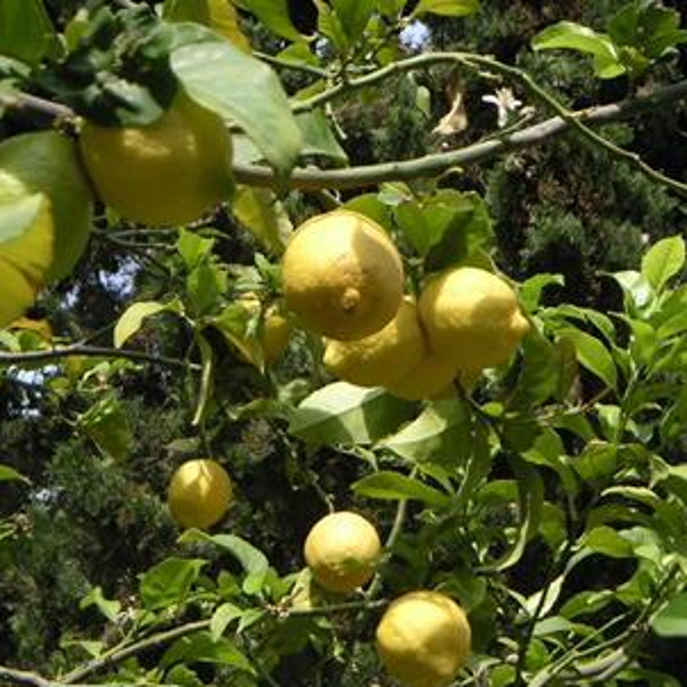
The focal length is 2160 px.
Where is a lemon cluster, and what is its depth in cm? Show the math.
Position in the image: (392, 319)
Endpoints: (283, 262), (508, 358)
Span in pixels = sqrt((508 - 283)^2 + (358 - 262)^2) = 245 px
True span ≈ 14.7 cm
Distance from the camera = focal length * true span / span in pixels = 2160 * 14.7 / 245 = 129.6 cm
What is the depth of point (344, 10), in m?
1.454
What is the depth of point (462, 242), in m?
1.371
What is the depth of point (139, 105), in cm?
102.8
